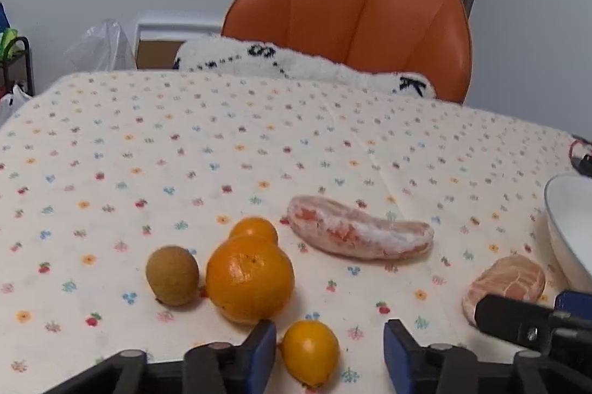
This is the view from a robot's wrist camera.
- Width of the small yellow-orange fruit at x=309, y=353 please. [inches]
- 1.0 in.
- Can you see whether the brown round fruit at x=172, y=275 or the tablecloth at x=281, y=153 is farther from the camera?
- The tablecloth.
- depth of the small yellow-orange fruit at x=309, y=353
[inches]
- 6.2 in.
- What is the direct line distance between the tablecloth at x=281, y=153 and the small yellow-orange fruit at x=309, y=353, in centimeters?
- 18.8 cm.
